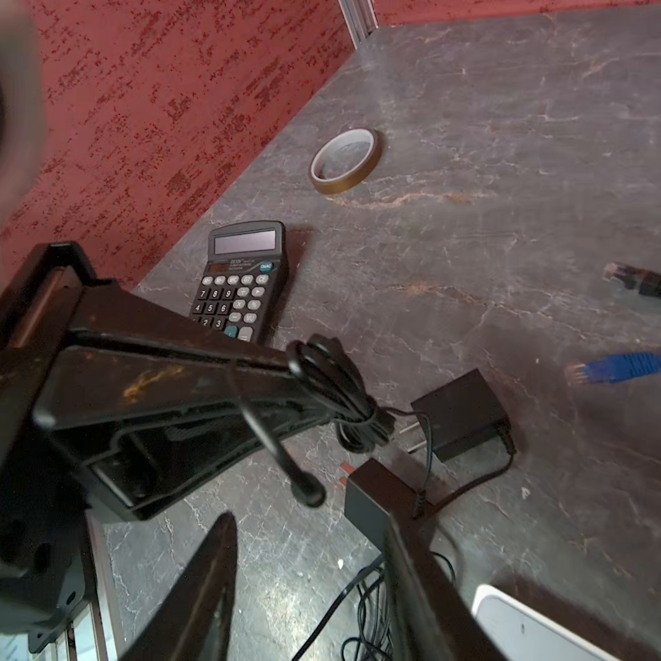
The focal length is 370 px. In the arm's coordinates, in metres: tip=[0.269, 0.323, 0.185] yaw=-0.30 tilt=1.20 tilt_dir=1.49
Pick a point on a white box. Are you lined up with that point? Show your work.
White box: pixel (520, 629)
Going straight down, the gripper lands at: (452, 590)
Gap right in the image ≈ 0.032 m
Gap up in the image ≈ -0.017 m
Image right, in the arm's axes = (cos(yaw), sin(yaw)) = (cos(-0.30), sin(-0.30)) = (0.955, -0.296)
Image up, in the arm's axes = (-sin(yaw), cos(yaw)) = (0.296, 0.955)
Move = gap right × image right + gap up × image up = 0.032 × (0.955, -0.296) + (-0.017) × (0.296, 0.955) = (0.026, -0.026) m
Goal = tip + move = (0.269, 0.323) + (0.026, -0.026) = (0.295, 0.297) m
Length of the move = √(0.026² + (-0.026)²) = 0.037 m
Lined up (within 0.02 m)? 0.037 ≥ 0.02, so no
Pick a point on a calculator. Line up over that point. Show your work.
Calculator: pixel (244, 280)
Going straight down, the gripper lands at: (452, 590)
Gap right in the image ≈ -0.147 m
Gap up in the image ≈ 0.271 m
Image right, in the arm's axes = (cos(yaw), sin(yaw)) = (cos(-0.30), sin(-0.30)) = (0.955, -0.296)
Image up, in the arm's axes = (-sin(yaw), cos(yaw)) = (0.296, 0.955)
Move = gap right × image right + gap up × image up = -0.147 × (0.955, -0.296) + 0.271 × (0.296, 0.955) = (-0.060, 0.302) m
Goal = tip + move = (0.269, 0.323) + (-0.060, 0.302) = (0.209, 0.625) m
Length of the move = √((-0.060)² + 0.302²) = 0.308 m
Lined up before the move (within 0.02 m)? 0.308 ≥ 0.02, so no
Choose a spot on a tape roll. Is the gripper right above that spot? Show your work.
Tape roll: pixel (347, 161)
Going straight down, the gripper lands at: (452, 590)
Gap right in the image ≈ -0.017 m
Gap up in the image ≈ 0.410 m
Image right, in the arm's axes = (cos(yaw), sin(yaw)) = (cos(-0.30), sin(-0.30)) = (0.955, -0.296)
Image up, in the arm's axes = (-sin(yaw), cos(yaw)) = (0.296, 0.955)
Move = gap right × image right + gap up × image up = -0.017 × (0.955, -0.296) + 0.410 × (0.296, 0.955) = (0.105, 0.397) m
Goal = tip + move = (0.269, 0.323) + (0.105, 0.397) = (0.374, 0.720) m
Length of the move = √(0.105² + 0.397²) = 0.411 m
Lined up (within 0.02 m)? 0.411 ≥ 0.02, so no
